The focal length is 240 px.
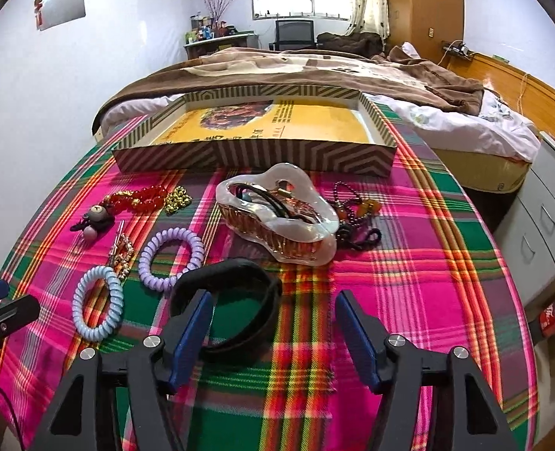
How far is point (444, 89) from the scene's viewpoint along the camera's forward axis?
78.9 cm

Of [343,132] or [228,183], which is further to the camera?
[343,132]

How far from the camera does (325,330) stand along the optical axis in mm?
119

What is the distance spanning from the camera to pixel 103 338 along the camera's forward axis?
10.9cm

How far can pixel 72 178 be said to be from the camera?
27.0 cm

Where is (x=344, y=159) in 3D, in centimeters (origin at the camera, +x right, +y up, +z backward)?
(6.3, 6.2, -20.8)

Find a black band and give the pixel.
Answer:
(232, 307)

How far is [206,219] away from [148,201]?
0.217 feet

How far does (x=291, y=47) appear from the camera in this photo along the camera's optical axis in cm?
209.4

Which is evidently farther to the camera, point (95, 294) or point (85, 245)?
point (85, 245)

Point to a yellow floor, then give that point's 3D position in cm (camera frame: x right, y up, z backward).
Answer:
(258, 131), at (-2.3, 12.1, -28.7)

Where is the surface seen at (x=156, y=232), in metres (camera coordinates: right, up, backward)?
(-0.100, -0.005, -0.177)

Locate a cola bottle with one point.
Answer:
[551, 317]

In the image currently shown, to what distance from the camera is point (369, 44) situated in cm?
175.9

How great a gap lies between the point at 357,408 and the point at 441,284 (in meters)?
0.100

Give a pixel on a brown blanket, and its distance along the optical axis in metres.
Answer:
(312, 70), 0.827 metres

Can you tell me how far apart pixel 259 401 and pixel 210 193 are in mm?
173

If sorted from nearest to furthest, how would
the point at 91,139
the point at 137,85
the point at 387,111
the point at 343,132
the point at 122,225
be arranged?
1. the point at 122,225
2. the point at 343,132
3. the point at 387,111
4. the point at 137,85
5. the point at 91,139

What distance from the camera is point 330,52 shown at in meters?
1.489

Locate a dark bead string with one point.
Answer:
(351,217)

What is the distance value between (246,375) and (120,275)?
4.58 inches

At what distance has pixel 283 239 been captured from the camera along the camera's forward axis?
0.450 feet
